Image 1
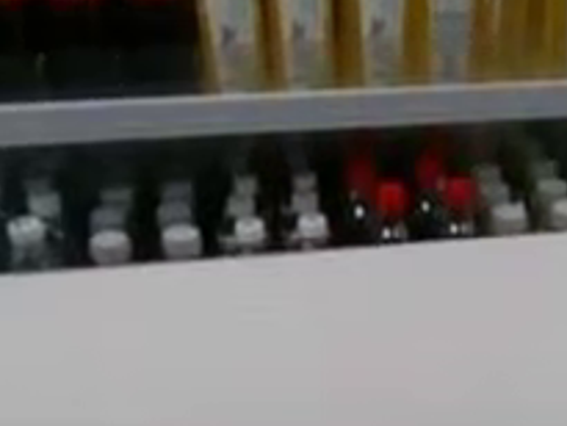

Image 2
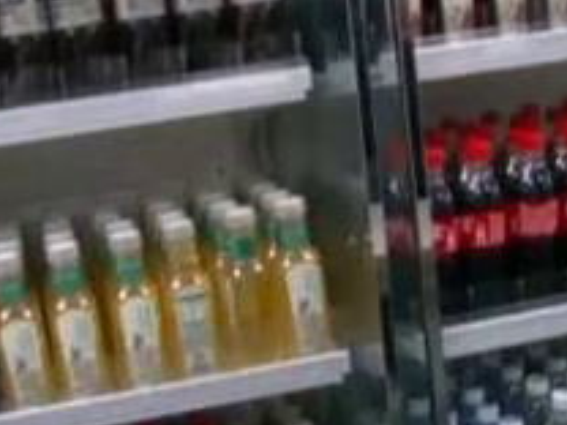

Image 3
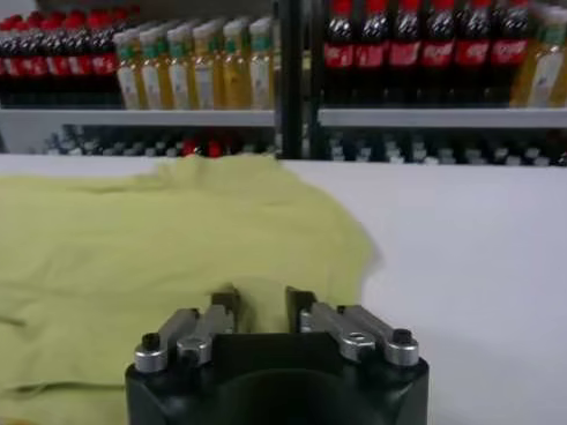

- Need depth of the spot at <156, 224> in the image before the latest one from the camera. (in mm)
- About 1143 millimetres from the camera.
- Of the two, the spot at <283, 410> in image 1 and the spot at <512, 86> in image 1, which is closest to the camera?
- The spot at <283, 410> in image 1 is in front.
